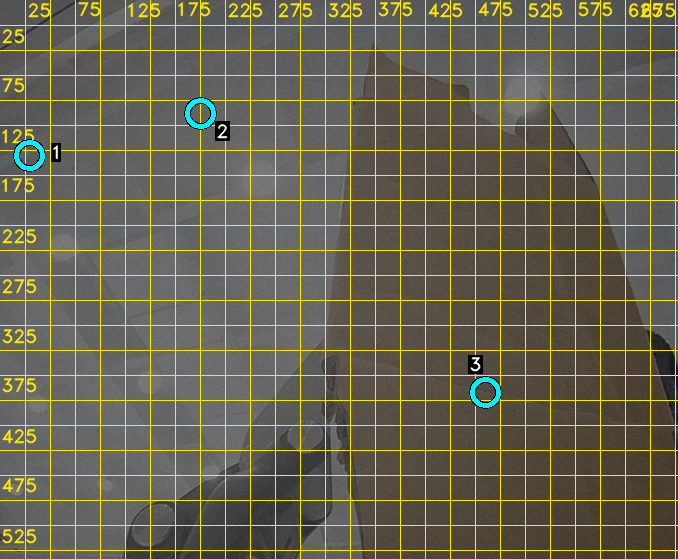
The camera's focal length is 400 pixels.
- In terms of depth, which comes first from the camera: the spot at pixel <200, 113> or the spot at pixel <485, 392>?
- The spot at pixel <485, 392> is closer.
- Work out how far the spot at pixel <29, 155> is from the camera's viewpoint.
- About 3.49 meters.
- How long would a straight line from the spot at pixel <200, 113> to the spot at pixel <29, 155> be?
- Straight line: 1.58 meters.
